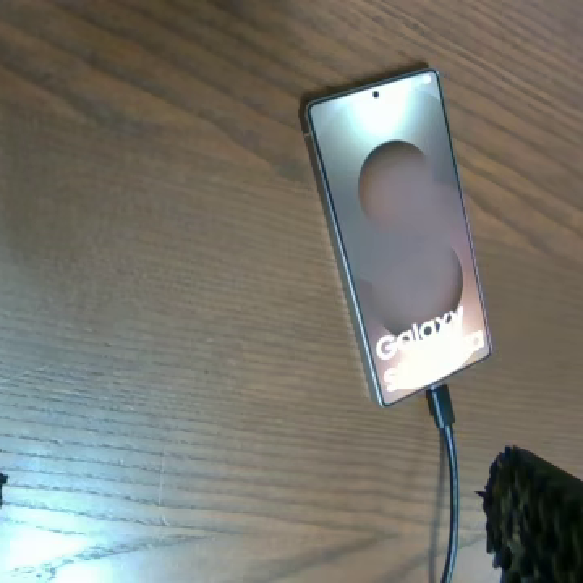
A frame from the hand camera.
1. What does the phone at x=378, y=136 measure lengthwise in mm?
159
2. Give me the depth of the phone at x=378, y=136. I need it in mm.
255
